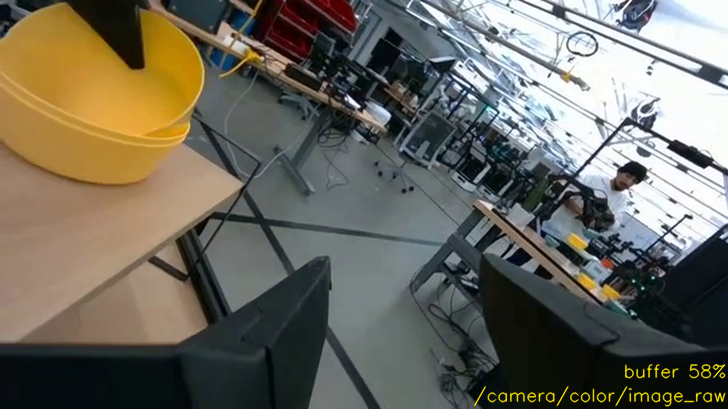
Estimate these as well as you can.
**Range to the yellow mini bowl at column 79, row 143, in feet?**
Around 0.8 feet.

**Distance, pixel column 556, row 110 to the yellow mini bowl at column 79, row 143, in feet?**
It comes to 16.6 feet.

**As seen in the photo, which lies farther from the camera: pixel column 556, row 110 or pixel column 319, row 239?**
That would be pixel column 556, row 110.

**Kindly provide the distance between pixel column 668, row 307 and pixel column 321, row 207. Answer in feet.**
Straight line: 7.6 feet.

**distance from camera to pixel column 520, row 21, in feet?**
It's roughly 14.8 feet from the lens.

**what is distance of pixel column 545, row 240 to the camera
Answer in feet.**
Pixel column 545, row 240 sits about 7.9 feet away.

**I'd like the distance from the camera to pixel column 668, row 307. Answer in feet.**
6.7 feet, roughly.

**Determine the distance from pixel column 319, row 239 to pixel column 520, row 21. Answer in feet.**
roughly 12.7 feet

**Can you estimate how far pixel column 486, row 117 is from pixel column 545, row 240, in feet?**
Estimated: 9.6 feet.

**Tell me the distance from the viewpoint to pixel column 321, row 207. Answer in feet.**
About 9.7 feet.

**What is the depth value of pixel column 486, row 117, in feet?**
Estimated at 16.1 feet.

